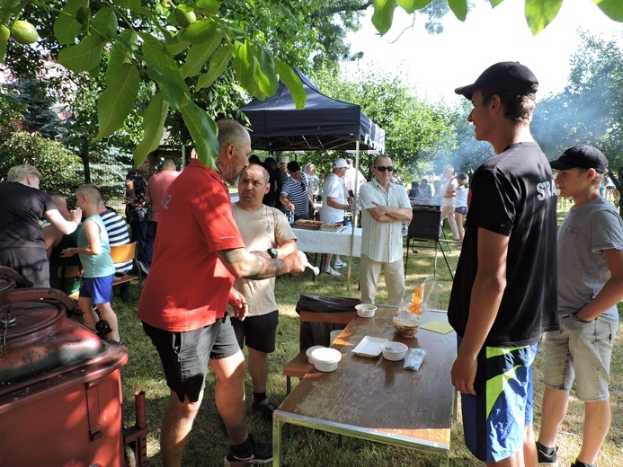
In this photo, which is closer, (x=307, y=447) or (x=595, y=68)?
(x=307, y=447)

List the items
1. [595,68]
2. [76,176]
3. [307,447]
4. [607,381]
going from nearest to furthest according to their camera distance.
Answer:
[607,381] → [307,447] → [76,176] → [595,68]

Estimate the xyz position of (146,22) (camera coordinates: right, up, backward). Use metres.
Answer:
(-1.79, 2.29, -4.28)

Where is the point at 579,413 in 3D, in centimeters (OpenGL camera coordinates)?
(213, -143, -315)

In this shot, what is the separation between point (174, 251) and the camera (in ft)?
6.33

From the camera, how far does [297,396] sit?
1.80m

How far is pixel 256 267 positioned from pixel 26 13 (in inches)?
202

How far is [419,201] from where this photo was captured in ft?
41.3

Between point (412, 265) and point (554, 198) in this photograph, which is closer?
point (554, 198)

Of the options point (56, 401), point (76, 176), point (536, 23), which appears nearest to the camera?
point (536, 23)

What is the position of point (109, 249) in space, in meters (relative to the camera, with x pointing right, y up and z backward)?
(-1.93, -0.15, -3.78)

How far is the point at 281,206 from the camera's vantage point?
8109 mm

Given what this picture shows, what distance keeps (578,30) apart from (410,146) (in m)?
7.23

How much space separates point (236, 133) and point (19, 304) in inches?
48.6

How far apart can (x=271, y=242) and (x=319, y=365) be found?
1256mm

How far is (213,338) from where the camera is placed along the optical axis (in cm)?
213

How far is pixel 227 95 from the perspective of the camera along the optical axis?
5.79m

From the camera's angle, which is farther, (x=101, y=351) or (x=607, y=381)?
(x=607, y=381)

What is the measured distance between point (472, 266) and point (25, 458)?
5.71 feet

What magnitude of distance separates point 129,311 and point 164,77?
490 centimetres

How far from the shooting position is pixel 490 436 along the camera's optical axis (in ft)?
5.17

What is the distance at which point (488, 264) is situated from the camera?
151 cm

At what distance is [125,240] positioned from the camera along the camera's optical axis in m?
4.55
